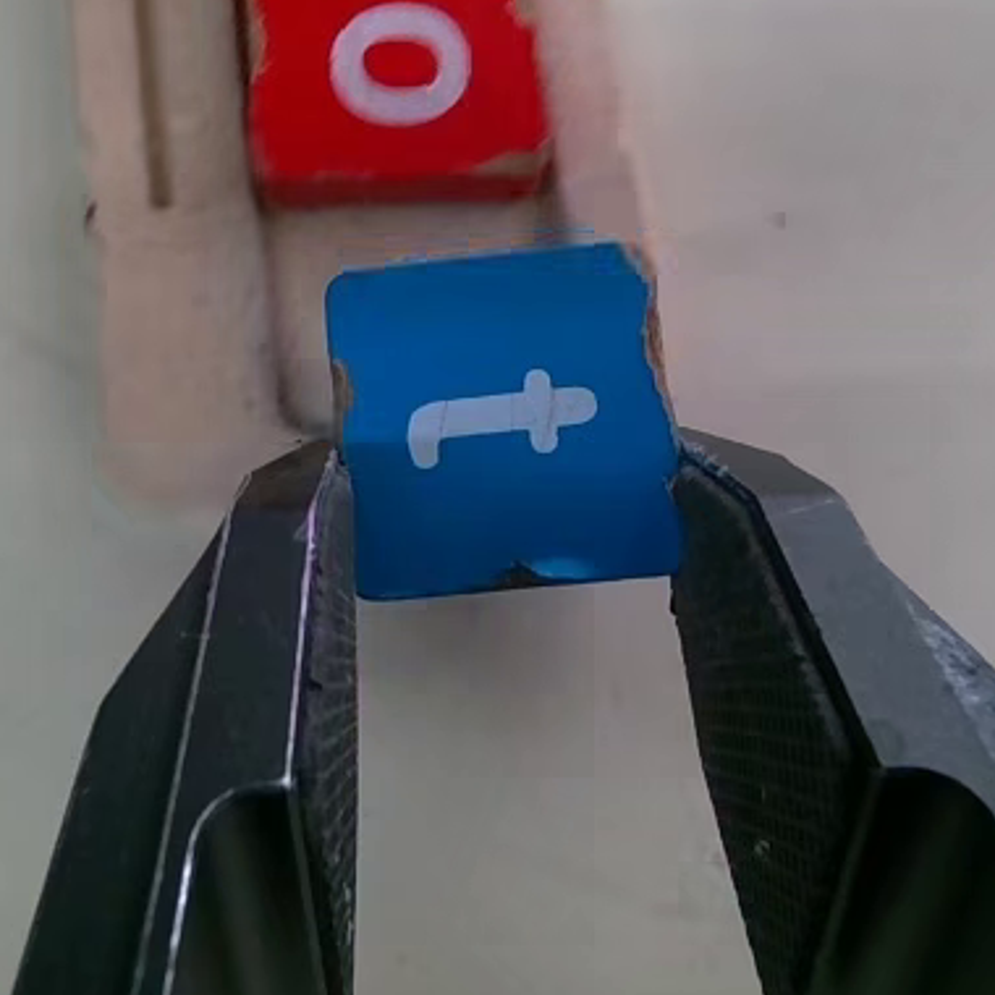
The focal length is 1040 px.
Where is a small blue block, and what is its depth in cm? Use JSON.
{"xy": [506, 415], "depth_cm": 9.5}
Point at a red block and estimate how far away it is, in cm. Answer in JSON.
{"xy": [394, 53], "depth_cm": 11.5}
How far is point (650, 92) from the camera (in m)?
0.125
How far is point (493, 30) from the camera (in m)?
0.117
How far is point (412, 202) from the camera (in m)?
0.118
